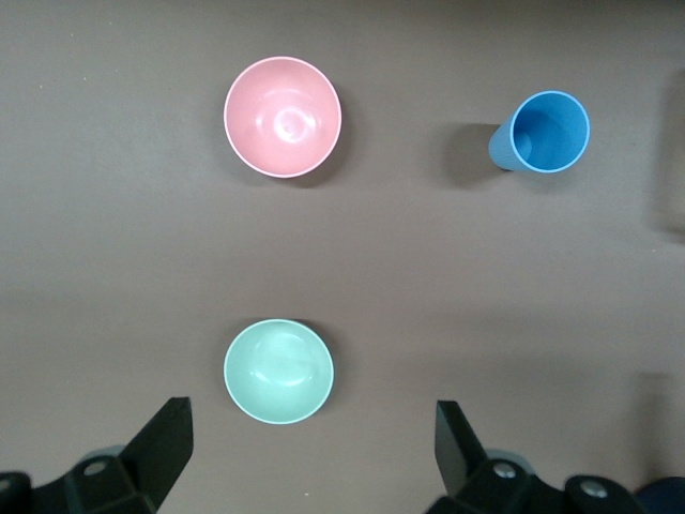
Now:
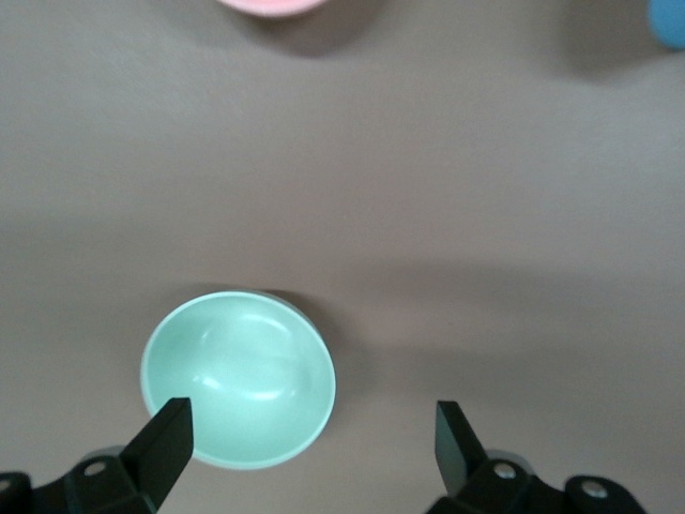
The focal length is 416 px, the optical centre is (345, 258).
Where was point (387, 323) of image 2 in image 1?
[363, 334]
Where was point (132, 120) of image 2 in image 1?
[212, 227]
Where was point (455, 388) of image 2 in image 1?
[408, 372]
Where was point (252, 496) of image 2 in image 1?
[287, 452]
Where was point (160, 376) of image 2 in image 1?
[232, 372]
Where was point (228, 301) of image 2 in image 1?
[269, 326]
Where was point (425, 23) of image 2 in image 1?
[370, 166]
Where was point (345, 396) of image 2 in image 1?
[341, 382]
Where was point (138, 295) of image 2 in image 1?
[215, 326]
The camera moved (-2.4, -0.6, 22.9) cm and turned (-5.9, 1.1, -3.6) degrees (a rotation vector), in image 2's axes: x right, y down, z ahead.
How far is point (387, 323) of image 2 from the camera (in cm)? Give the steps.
Match in image 1: (363, 334)
Lens distortion: small
Without the rotation = (363, 334) rotated by (5.9, -1.1, 3.6) degrees = (351, 291)
Parallax in x = 351 − 387 = -36 px
Pixels from centre = 351 − 345 = 6 px
Depth = (focal length × move right − pixels from centre × move ahead) ÷ parallax = (416 × (-2.4) − 6 × 22.9) ÷ (-36) = (-998.4 − 137.4) ÷ (-36) = -1135.8 ÷ (-36) = 31.5 cm
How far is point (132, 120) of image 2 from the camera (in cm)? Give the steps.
Match in image 1: (212, 227)
Lens distortion: small
Without the rotation = (212, 227) rotated by (5.9, -1.1, 3.6) degrees = (205, 174)
Parallax in x = 205 − 132 = 73 px
Pixels from centre = 205 − 345 = -140 px
Depth = (focal length × move right − pixels from centre × move ahead) ÷ parallax = (416 × (-2.4) − (-140) × 22.9) ÷ 73 = (-998.4 − (-3206)) ÷ 73 = 2207.6 ÷ 73 = 30.2 cm
